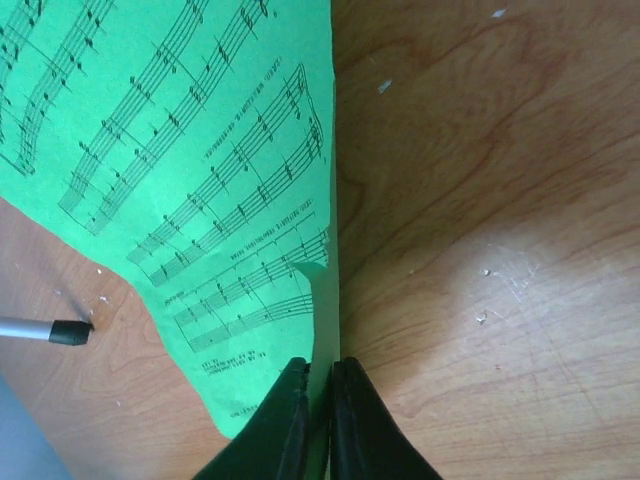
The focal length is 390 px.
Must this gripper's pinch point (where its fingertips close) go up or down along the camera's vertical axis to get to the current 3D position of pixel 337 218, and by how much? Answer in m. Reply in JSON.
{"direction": "up", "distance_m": 0.039}

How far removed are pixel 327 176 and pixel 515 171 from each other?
5.5 centimetres

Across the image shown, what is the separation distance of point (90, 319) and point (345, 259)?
260 mm

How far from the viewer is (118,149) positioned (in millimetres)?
172

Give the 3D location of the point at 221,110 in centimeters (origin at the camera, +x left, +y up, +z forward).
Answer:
(3.5, 4.5, 13.8)

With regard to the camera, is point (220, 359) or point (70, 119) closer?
point (70, 119)

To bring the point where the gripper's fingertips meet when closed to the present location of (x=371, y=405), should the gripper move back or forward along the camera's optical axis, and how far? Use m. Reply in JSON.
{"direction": "back", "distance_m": 0.028}

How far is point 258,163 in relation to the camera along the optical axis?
140mm

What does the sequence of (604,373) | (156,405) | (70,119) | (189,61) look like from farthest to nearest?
(156,405)
(70,119)
(189,61)
(604,373)

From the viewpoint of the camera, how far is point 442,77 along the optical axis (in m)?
0.100

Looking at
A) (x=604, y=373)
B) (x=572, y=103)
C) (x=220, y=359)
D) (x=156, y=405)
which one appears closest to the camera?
(x=572, y=103)

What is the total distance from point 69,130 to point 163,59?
0.073m

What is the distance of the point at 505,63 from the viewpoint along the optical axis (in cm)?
9.1

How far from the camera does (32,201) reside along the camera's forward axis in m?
0.214

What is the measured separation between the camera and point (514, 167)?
99 millimetres

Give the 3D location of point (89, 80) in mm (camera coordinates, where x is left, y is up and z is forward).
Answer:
(96, 66, 162)

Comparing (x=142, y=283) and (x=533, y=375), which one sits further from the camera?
(x=142, y=283)

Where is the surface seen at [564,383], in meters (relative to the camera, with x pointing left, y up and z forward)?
(-0.073, -0.043, 0.115)

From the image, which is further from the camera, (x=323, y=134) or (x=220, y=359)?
(x=220, y=359)

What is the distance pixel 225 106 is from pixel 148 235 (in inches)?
3.50

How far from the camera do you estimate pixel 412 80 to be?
0.104m

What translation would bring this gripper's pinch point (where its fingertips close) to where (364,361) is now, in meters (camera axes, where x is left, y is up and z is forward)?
(-0.017, -0.017, 0.062)

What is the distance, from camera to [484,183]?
0.105 m

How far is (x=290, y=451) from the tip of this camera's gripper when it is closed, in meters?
0.039

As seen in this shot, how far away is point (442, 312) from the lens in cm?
12.8

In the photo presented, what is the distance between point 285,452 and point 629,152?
0.094 m

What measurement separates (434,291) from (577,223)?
4.6cm
